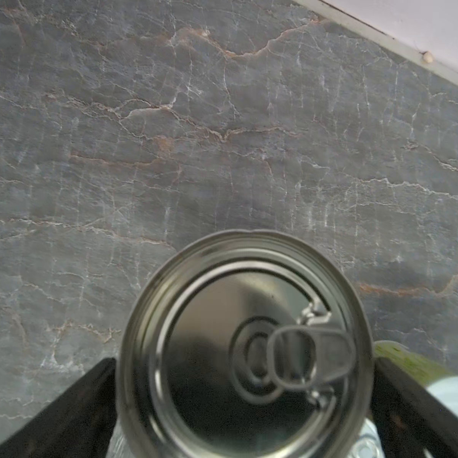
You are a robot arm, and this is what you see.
fingertip distance (the blue-labelled can @ 243,349): 1.3 centimeters
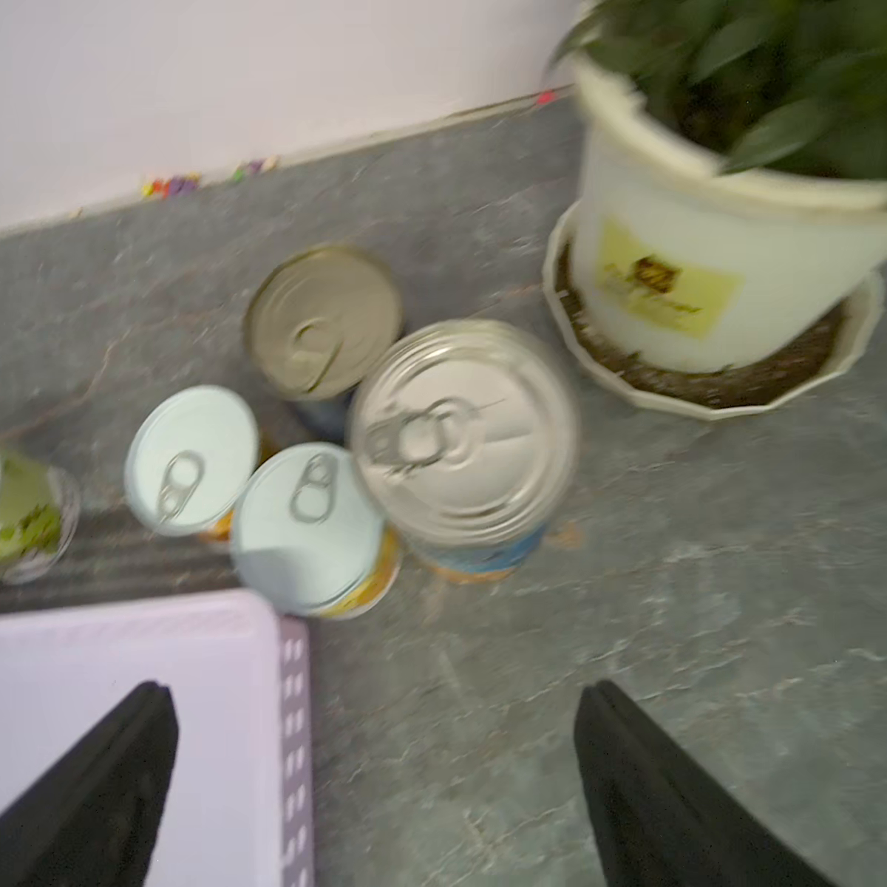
fingertip distance (the blue silver-topped tin @ 465,431): 11.1 centimeters
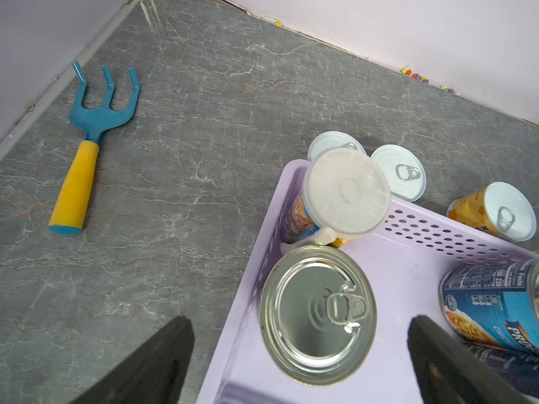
fingertip distance (the plastic-lidded can @ 346,196): 9.0 centimeters
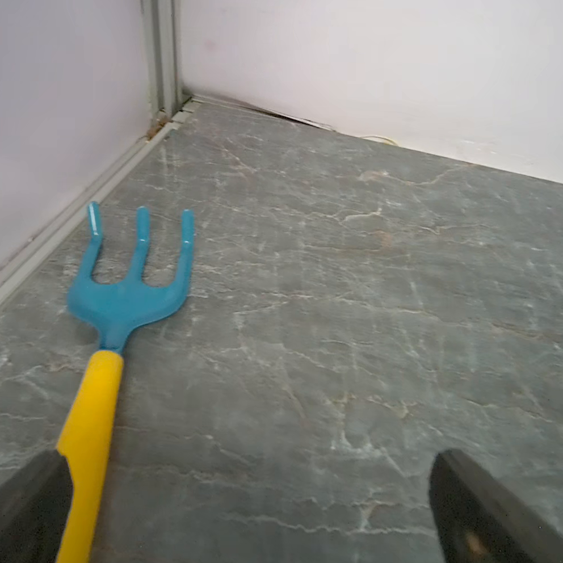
fingertip distance (the blue rake @ 129,295): 15.7 centimeters
